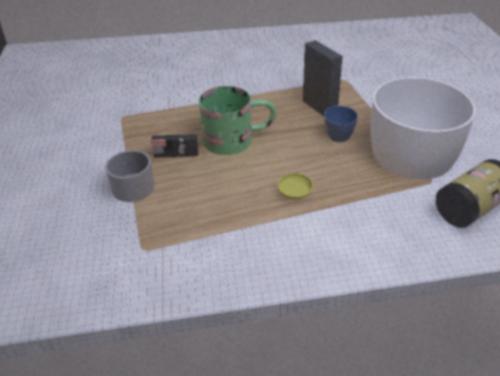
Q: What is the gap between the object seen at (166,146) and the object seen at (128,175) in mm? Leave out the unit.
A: 41
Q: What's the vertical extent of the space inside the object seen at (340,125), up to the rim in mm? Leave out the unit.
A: 40
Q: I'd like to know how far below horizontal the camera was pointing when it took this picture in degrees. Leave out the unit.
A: 42
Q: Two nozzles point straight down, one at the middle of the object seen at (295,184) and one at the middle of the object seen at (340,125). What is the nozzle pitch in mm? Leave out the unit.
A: 159
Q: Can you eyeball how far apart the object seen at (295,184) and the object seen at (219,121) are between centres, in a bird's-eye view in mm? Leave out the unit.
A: 167
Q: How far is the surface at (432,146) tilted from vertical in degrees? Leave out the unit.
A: 2
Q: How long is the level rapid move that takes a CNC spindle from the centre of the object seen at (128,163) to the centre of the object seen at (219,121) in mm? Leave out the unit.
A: 178
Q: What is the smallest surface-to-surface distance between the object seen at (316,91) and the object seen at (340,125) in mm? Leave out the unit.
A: 23
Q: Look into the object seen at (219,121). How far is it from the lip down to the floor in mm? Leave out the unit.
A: 80
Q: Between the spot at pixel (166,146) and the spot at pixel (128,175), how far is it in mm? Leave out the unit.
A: 73
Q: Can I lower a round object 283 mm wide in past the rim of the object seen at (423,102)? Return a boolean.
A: False
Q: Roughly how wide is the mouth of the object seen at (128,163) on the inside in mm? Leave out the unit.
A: 58
